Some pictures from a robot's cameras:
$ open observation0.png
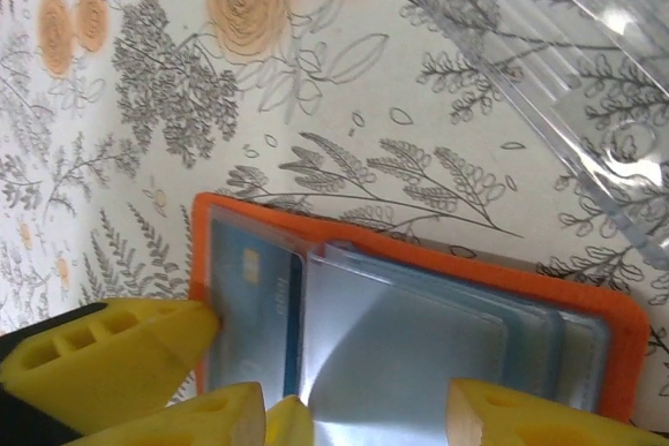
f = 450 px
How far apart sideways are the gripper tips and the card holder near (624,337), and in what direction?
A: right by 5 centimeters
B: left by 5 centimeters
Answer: A: right by 5 centimeters
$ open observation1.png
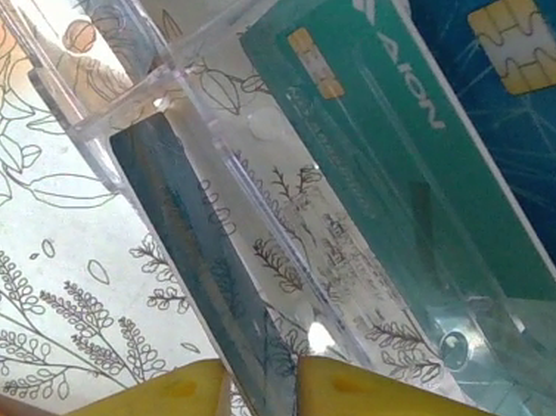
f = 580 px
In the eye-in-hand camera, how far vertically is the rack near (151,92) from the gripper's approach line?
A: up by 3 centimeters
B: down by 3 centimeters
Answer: A: up by 3 centimeters
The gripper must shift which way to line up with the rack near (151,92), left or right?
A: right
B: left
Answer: B: left
